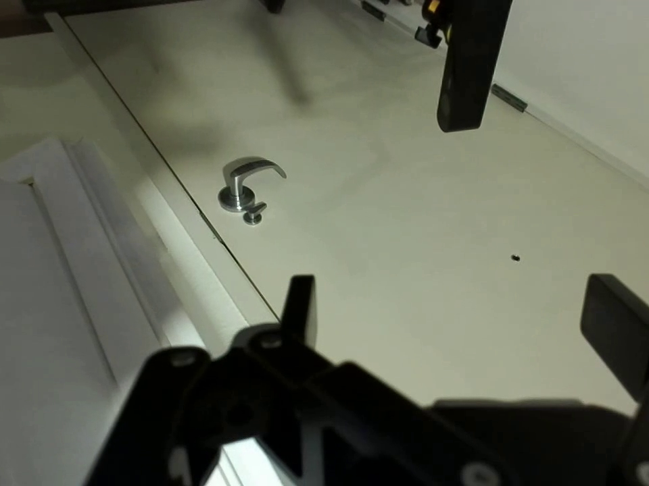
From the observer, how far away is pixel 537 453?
81 mm

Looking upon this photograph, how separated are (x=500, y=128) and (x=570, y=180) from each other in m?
0.24

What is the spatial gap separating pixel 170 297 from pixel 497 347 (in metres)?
0.62

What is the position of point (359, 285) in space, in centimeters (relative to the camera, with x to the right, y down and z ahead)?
(6.3, 7.7, 88.1)

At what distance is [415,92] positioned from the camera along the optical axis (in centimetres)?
140.6

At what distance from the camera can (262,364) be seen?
108 mm

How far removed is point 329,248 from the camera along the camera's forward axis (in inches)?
37.09

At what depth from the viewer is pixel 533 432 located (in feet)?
0.28

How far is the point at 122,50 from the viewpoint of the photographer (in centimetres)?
141.2

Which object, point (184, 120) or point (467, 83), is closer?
point (467, 83)

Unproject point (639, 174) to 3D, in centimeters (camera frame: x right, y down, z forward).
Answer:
(77.3, -16.9, 116.7)

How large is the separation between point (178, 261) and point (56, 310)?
0.57 m

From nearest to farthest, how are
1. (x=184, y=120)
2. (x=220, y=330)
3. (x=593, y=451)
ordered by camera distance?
(x=593, y=451), (x=220, y=330), (x=184, y=120)

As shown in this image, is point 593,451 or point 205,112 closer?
point 593,451

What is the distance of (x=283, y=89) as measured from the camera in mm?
1341

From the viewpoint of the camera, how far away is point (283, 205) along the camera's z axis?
1.01 metres

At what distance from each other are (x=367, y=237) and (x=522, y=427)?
88.5cm
